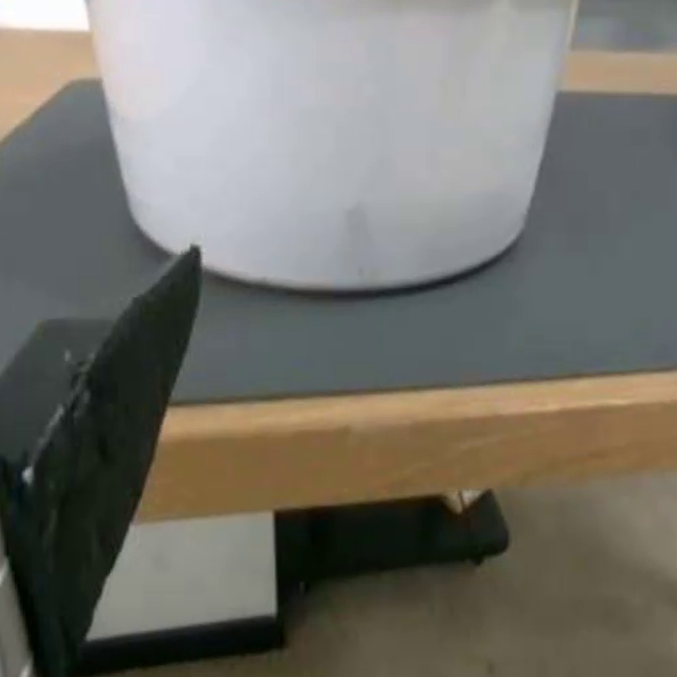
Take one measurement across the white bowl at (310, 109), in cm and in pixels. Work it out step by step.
Actual size: about 18.2 cm
Opposite edges: (105, 94), (547, 128)
Size in pixels = sqrt((547 - 105)^2 + (128 - 94)^2) = 443 px
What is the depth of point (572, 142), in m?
0.477
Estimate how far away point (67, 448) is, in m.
0.084
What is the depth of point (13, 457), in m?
0.078
